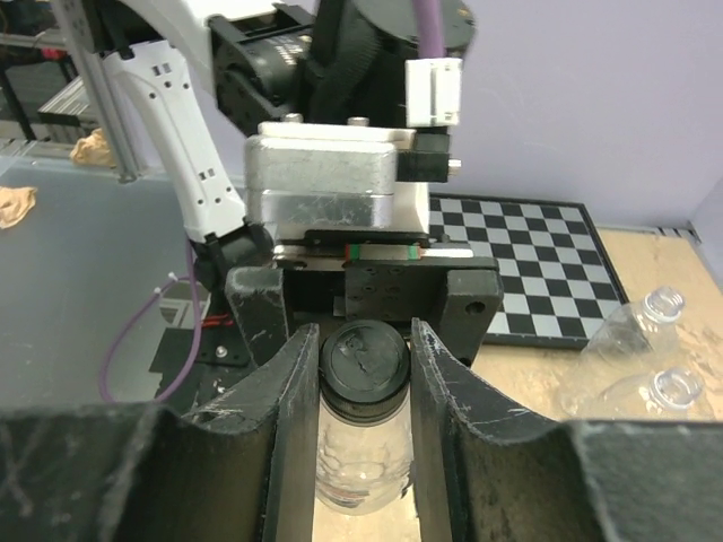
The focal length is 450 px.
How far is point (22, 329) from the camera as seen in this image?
0.558m

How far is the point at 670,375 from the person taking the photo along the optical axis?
35.3 cm

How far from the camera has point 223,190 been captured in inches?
18.83

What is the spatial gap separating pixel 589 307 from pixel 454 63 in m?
0.601

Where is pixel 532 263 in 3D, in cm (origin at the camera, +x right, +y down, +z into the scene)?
(25.1, -2.2, 68.7)

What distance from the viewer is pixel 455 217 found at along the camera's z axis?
2.464 ft

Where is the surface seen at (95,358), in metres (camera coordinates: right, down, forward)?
(-0.337, 0.099, 0.539)

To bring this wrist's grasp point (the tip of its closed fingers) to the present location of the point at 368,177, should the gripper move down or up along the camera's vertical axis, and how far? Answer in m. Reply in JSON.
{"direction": "up", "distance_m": 0.044}

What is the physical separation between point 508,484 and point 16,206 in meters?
0.873

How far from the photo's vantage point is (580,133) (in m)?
0.718

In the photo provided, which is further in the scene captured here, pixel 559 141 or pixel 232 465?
pixel 559 141

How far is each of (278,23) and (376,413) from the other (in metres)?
0.242

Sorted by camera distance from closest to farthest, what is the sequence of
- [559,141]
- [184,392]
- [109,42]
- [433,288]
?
[433,288] < [109,42] < [184,392] < [559,141]

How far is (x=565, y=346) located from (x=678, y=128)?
0.423m

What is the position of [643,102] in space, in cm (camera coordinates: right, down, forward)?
(42.1, -27.1, 67.7)

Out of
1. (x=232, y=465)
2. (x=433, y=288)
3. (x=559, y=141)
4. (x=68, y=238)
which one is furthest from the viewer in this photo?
(x=559, y=141)

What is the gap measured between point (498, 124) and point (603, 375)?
426mm

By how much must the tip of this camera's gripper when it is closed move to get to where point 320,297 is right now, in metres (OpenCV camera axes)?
(-0.022, -0.009, 0.055)

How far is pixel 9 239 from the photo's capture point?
0.657 m

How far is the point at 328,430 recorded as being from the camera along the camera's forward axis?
0.151 meters

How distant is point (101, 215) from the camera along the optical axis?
2.319ft

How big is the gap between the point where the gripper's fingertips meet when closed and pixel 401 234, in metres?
0.046

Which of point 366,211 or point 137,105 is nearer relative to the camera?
point 366,211

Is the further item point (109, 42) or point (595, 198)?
point (595, 198)

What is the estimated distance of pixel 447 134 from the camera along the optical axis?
12.6 cm

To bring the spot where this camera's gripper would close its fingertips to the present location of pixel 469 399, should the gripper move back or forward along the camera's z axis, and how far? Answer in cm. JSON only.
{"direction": "back", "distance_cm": 6.6}

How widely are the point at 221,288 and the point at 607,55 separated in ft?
2.032
